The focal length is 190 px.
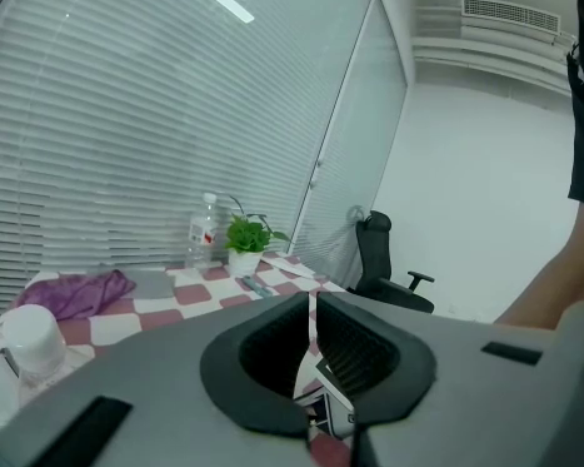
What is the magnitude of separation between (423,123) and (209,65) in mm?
1992

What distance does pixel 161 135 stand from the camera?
37.0 centimetres

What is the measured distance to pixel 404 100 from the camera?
1.47 m

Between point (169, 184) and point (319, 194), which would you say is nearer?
point (169, 184)

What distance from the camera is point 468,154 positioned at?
124.0 centimetres

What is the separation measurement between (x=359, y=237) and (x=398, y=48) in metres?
1.70

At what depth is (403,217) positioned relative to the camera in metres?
1.61

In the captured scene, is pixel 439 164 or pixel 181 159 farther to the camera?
pixel 439 164

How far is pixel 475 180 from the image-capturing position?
1237 mm

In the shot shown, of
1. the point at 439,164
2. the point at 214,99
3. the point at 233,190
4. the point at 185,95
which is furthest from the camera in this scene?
the point at 439,164

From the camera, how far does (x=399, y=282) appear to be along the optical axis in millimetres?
1665

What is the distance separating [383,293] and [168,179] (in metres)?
1.48

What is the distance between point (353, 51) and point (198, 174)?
3.157 feet

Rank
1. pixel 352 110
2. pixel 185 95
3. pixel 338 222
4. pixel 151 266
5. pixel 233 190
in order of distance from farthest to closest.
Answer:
pixel 338 222 > pixel 352 110 > pixel 233 190 > pixel 151 266 > pixel 185 95

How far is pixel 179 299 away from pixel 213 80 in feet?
1.80

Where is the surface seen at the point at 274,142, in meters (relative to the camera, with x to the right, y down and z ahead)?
(-0.067, -0.321, 0.616)

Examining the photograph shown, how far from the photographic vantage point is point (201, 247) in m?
0.47

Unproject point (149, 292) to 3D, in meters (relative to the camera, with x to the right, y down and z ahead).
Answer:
(-0.321, 0.142, 0.380)

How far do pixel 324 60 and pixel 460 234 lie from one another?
1.80 m

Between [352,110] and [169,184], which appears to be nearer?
[169,184]

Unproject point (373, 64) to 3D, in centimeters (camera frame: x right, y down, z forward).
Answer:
(50.8, -106.6, 83.4)

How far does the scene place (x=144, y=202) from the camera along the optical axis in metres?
0.41

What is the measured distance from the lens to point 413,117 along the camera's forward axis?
145.4cm
